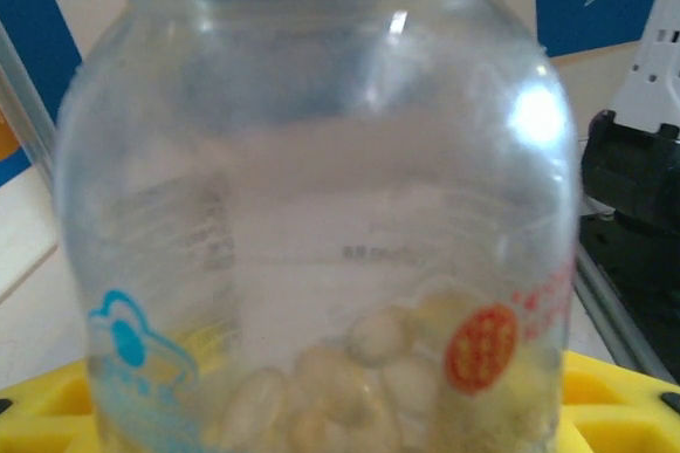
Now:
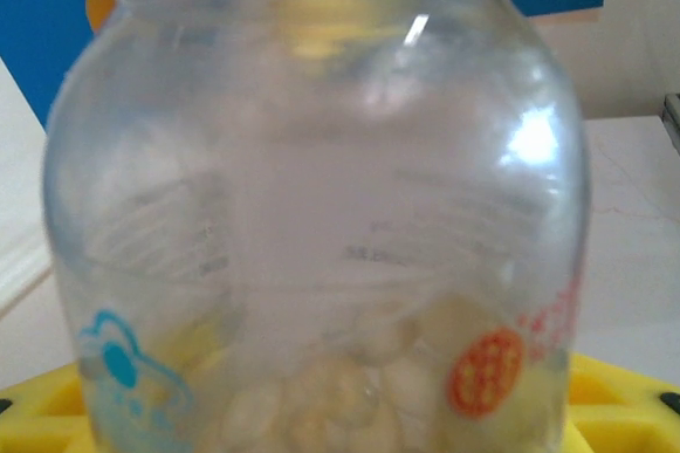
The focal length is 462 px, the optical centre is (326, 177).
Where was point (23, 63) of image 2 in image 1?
out of view
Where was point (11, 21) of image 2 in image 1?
out of view
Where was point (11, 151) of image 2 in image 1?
out of view
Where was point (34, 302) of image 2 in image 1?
out of view
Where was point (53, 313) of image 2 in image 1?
out of view
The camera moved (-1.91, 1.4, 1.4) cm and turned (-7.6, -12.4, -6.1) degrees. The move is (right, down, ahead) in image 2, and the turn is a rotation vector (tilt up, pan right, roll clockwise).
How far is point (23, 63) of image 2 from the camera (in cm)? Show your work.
In image 1: out of view, so can't triangulate
Depth ≈ 57.5 cm
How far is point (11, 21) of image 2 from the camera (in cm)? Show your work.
In image 1: out of view, so can't triangulate
Depth ≈ 56.3 cm
